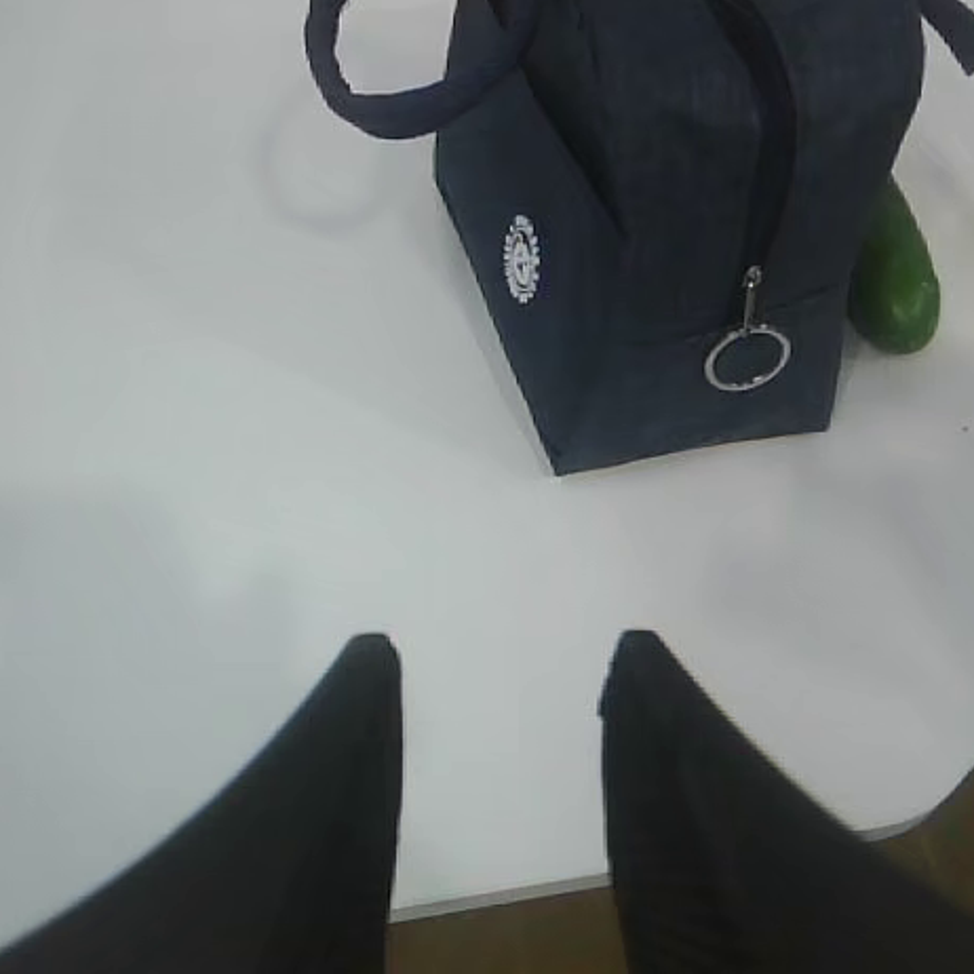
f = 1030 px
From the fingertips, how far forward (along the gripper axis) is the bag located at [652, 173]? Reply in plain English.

About 23.6 cm along the axis.

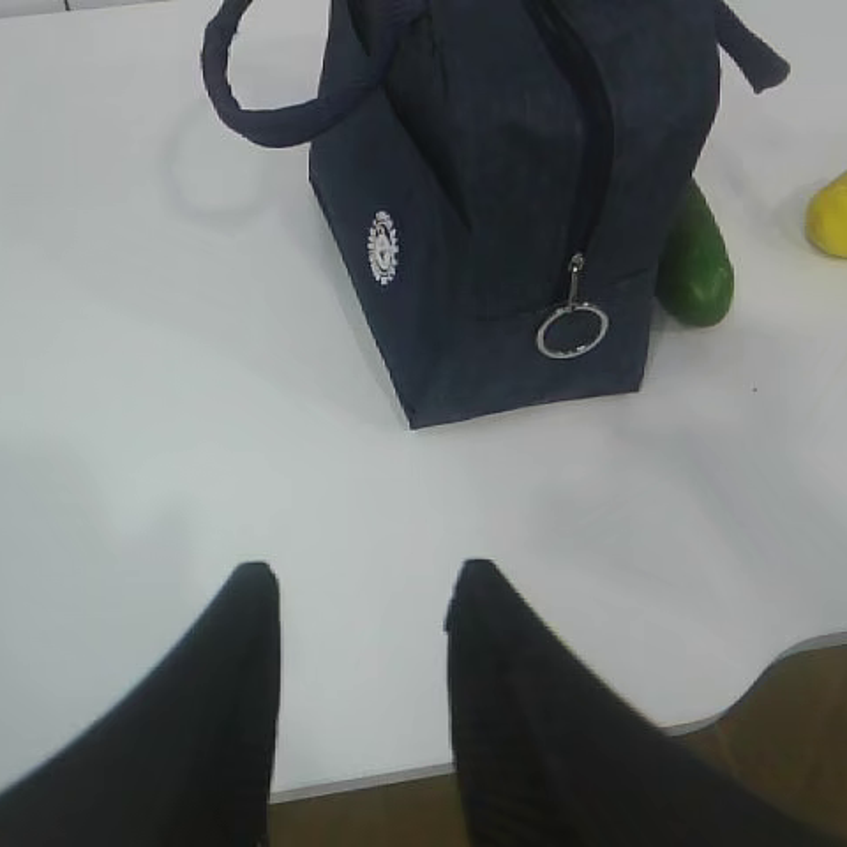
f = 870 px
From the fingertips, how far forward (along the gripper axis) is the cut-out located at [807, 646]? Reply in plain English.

About 21.3 cm along the axis.

